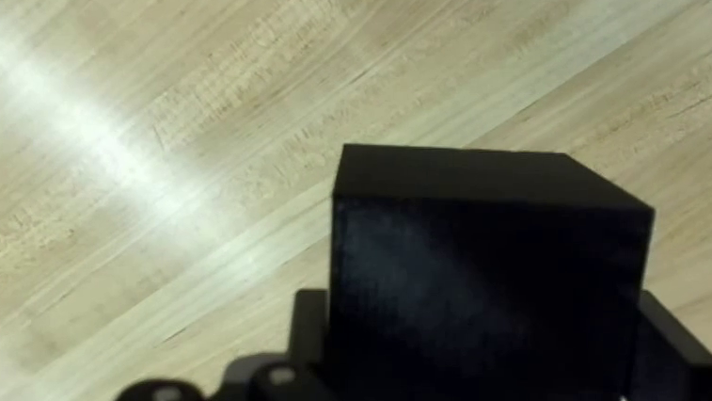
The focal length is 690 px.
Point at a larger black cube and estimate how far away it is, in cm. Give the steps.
Location: (491, 239)
Opposite edges: (330, 302), (637, 321)
Size in pixels = √((637 - 330)² + (321 - 302)²) = 308 px
True size ≈ 6.4 cm
Depth = focal length × true size / size in pixels = 690 × 6.4 / 308 = 14.3 cm
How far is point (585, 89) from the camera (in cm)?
31.2
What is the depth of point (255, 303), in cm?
38.1
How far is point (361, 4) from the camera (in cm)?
30.6
